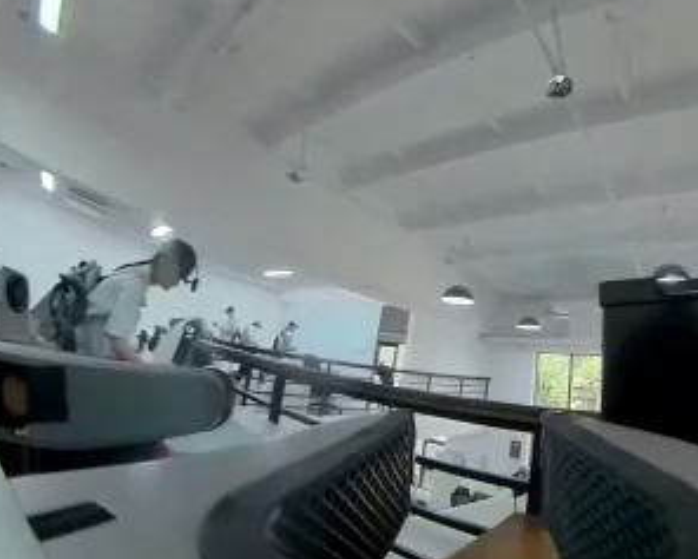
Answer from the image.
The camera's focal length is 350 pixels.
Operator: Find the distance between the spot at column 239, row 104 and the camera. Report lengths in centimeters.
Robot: 416.9 centimeters
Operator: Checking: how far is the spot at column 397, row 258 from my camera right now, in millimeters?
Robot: 6260 millimeters
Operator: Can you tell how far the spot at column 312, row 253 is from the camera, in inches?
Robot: 233.9 inches
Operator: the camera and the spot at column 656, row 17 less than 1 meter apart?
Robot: no
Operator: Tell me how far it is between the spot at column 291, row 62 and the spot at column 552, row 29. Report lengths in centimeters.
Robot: 250.2 centimeters
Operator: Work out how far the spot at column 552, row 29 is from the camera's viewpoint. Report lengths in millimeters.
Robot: 1967 millimeters
